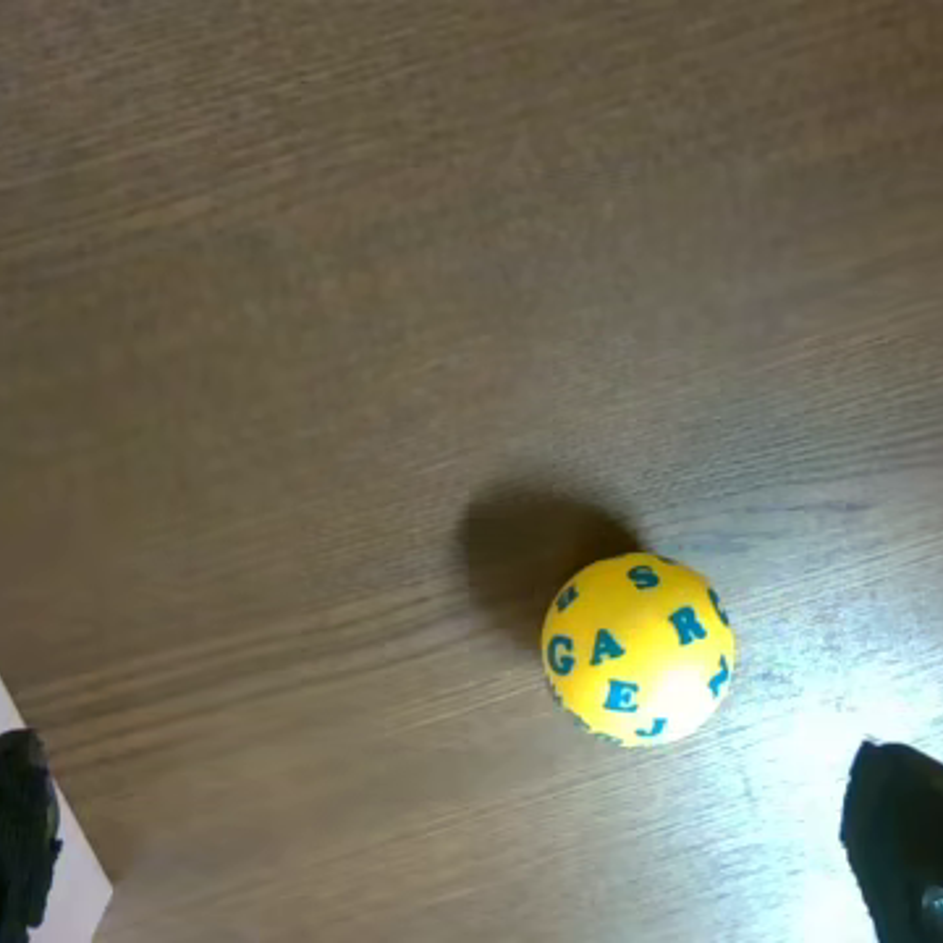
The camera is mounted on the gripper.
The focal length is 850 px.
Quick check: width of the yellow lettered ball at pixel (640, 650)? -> 61 millimetres
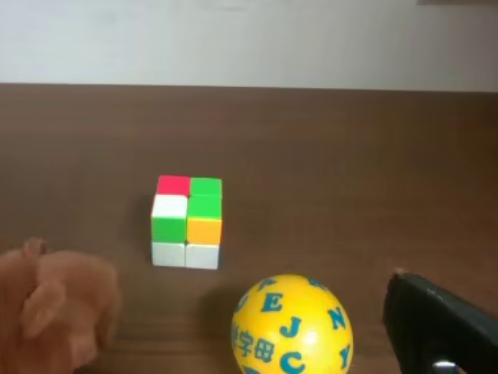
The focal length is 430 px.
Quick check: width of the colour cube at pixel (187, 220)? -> 48 millimetres
